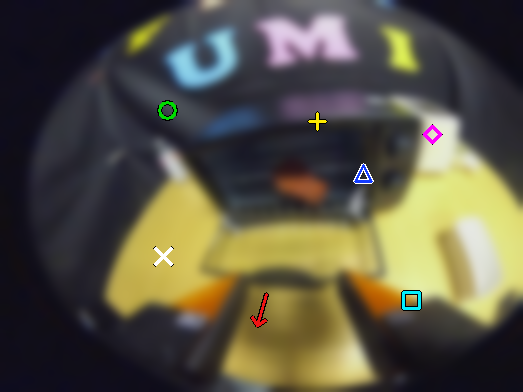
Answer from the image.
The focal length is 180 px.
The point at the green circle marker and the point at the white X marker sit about 66.5 centimetres from each other.
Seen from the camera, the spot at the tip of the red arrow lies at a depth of 19.5 centimetres.
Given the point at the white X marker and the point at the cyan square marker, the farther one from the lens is the point at the white X marker.
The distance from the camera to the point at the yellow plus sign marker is 17.3 centimetres.
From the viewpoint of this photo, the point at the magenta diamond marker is 21.2 centimetres away.
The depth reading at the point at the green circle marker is 62.9 centimetres.
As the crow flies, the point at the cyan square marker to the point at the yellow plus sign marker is 20.1 centimetres.
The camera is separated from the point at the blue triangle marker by 21.8 centimetres.
